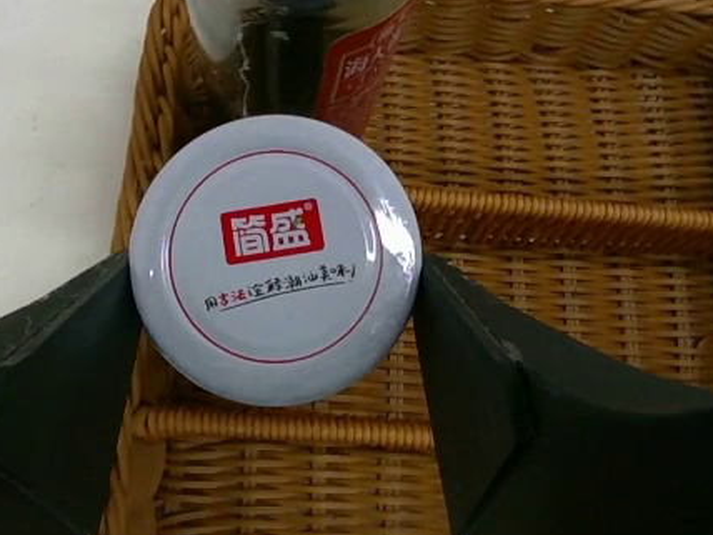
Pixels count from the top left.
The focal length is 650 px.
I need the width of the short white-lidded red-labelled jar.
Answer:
Looks like 2.4 in.
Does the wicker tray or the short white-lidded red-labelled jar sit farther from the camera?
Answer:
It would be the wicker tray.
